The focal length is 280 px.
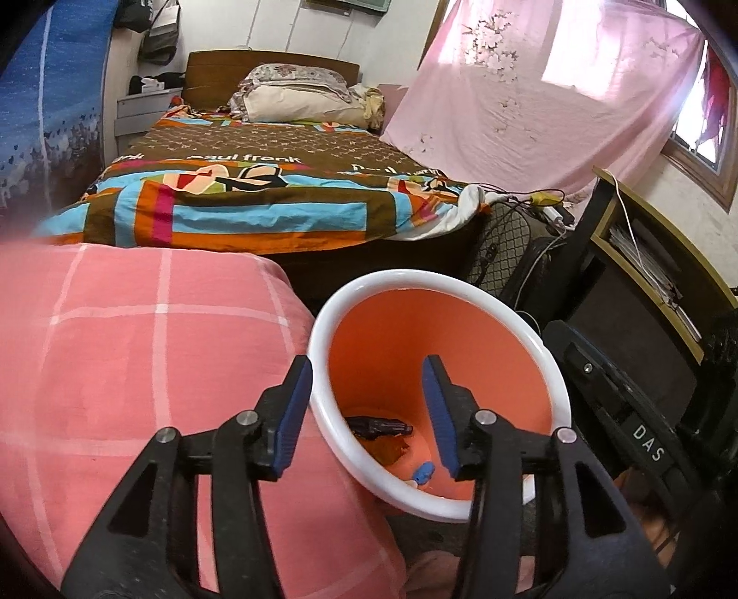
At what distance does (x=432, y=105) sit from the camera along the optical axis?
4.078 ft

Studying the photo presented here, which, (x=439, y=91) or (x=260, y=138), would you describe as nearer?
(x=260, y=138)

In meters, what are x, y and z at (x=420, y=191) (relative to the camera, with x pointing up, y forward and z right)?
(0.316, 0.824, 0.176)

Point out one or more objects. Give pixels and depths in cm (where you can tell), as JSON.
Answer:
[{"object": "patterned bedspread", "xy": [258, 184]}, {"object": "pink checked cushion", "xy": [139, 350], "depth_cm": 14.0}]

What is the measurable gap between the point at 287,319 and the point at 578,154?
103.5 cm

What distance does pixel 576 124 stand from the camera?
0.649 metres

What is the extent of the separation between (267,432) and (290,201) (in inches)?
20.51

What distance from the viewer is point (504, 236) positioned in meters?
0.672

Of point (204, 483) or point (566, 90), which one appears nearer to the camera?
point (204, 483)

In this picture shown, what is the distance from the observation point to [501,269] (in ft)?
2.270

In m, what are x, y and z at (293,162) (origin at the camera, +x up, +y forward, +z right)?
(0.434, 0.843, -0.231)

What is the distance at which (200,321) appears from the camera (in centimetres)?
18.1

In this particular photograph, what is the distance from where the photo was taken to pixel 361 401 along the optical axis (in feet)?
1.446

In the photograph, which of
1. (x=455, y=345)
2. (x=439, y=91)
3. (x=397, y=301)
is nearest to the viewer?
(x=397, y=301)

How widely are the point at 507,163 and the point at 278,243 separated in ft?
3.175

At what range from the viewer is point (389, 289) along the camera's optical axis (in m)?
0.314

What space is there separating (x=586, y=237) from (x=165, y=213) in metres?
0.847

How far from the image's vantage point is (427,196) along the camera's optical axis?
678 mm
